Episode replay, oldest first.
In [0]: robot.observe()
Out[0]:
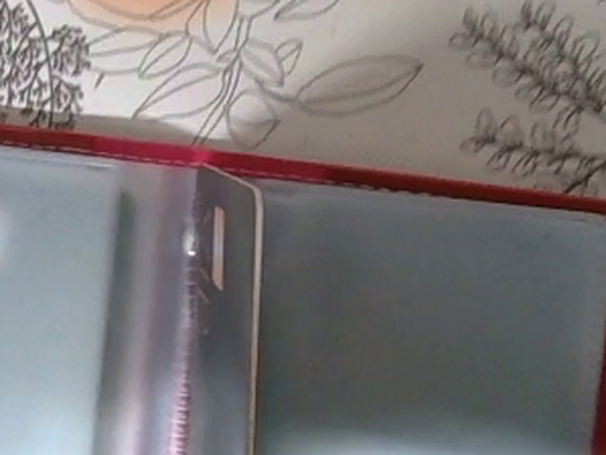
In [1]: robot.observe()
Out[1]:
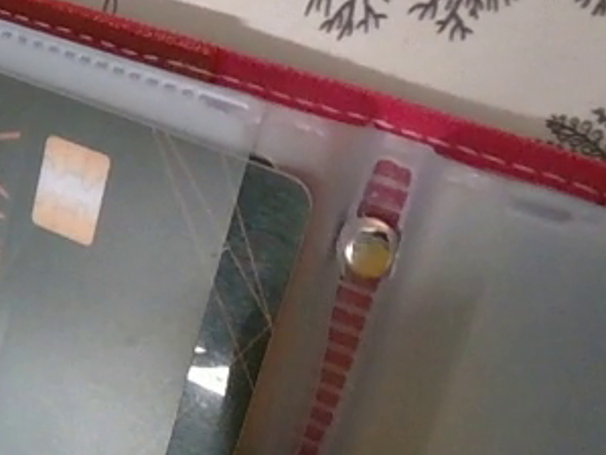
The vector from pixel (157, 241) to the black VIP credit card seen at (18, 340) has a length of 1 in.
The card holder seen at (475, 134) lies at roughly 3 in from the camera.
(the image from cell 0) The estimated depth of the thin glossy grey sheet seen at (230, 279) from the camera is 5 in.
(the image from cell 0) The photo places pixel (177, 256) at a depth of 5 in.
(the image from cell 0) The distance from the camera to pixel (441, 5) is 5 in.
